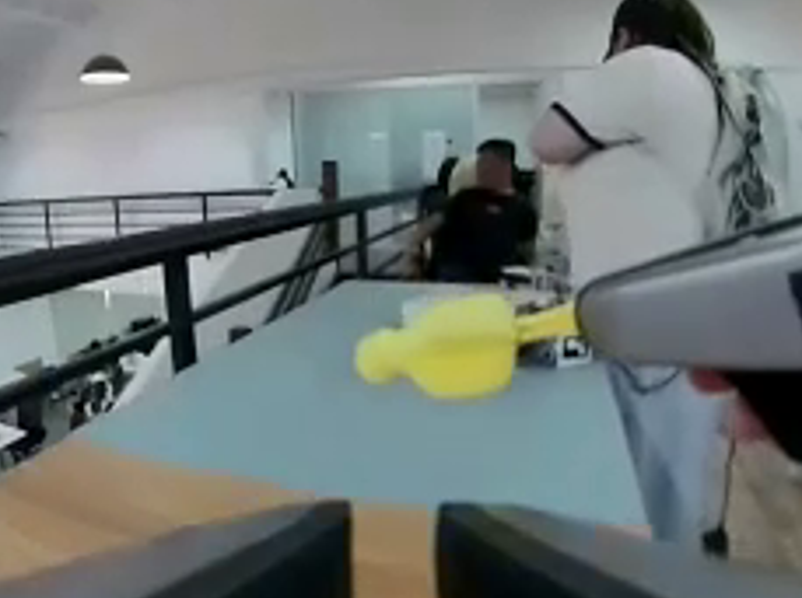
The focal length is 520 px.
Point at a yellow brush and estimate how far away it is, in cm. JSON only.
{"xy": [460, 347], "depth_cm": 17.4}
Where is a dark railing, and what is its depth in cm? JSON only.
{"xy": [47, 222], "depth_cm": 680.0}
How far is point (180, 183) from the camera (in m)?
6.402
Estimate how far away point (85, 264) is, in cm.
95.7
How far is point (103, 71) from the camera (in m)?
5.025
